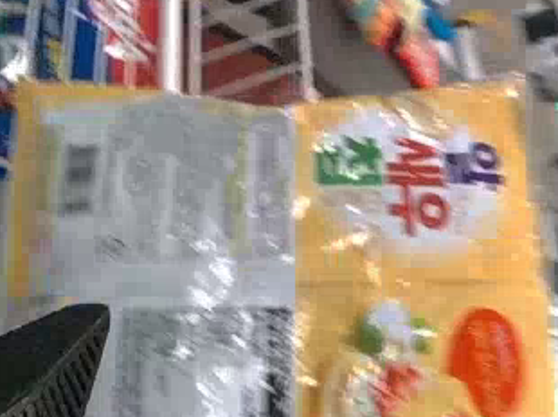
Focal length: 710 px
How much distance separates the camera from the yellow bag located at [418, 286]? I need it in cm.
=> 29.3 cm
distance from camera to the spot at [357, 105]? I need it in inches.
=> 12.4 in
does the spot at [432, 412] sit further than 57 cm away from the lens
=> No
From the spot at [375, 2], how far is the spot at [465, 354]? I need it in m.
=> 1.071 m
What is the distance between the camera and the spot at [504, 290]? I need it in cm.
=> 29.7 cm
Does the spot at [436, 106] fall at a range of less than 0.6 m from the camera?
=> Yes
